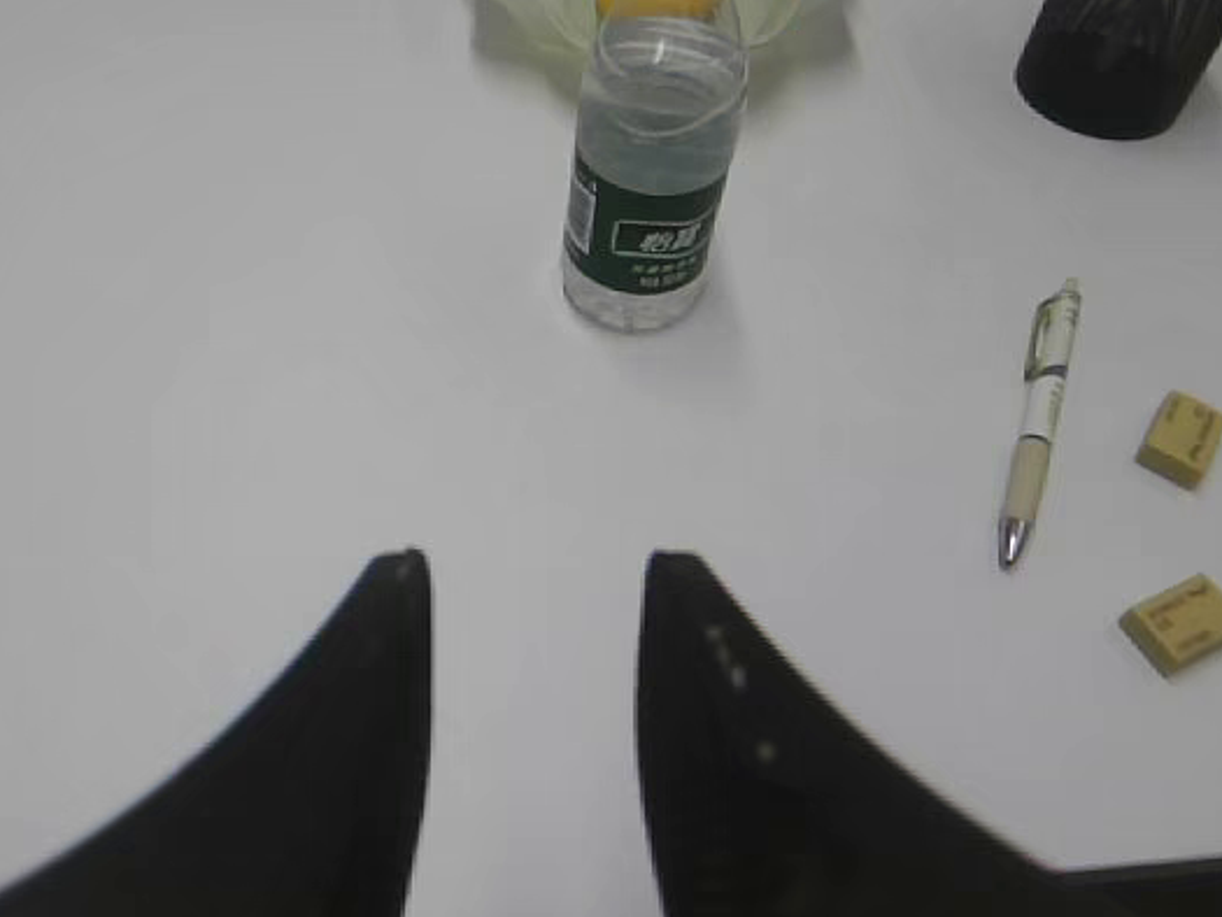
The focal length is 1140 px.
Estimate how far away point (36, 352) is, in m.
0.439
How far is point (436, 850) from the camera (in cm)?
32.2
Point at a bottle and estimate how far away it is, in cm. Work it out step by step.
Pixel: (664, 77)
Edges: (583, 87), (738, 121)
Size in the image = sqrt((738 - 583)**2 + (121 - 87)**2) = 159 px
True size ~ 5.3 cm
Distance = focal length * true size / size in the image = 1140 * 5.3 / 159 = 38.0 cm
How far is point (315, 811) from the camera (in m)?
0.073
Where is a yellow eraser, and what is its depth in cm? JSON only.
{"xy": [1188, 620], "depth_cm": 36.4}
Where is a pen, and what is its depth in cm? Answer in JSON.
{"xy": [1053, 333], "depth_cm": 44.5}
